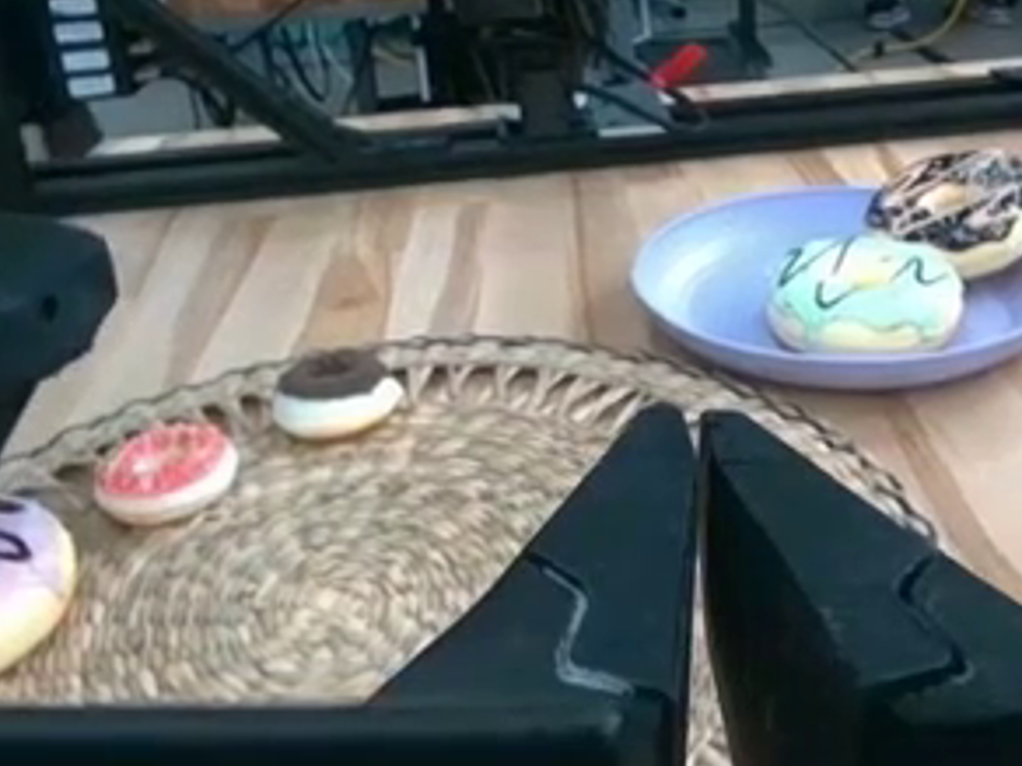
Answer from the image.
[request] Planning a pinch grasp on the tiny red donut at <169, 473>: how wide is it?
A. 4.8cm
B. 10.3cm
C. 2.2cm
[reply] A
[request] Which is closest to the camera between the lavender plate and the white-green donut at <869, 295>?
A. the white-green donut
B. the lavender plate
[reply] A
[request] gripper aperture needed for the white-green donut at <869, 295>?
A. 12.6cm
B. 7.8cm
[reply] B
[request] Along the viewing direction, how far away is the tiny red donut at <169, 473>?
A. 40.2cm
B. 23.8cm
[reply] A
